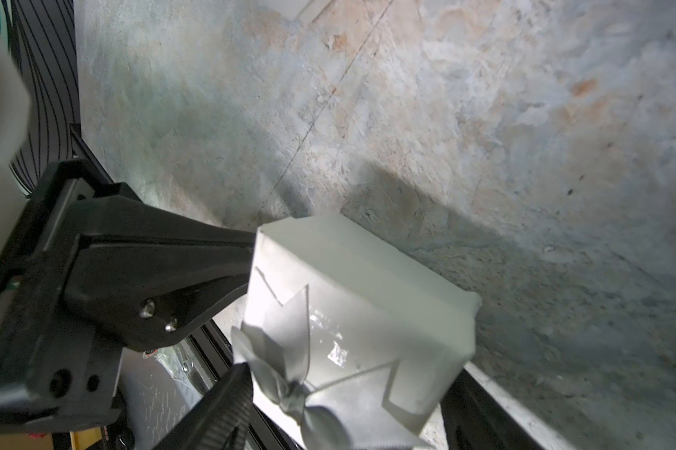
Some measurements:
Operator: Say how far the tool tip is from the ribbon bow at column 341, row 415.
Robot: About 1.1 centimeters
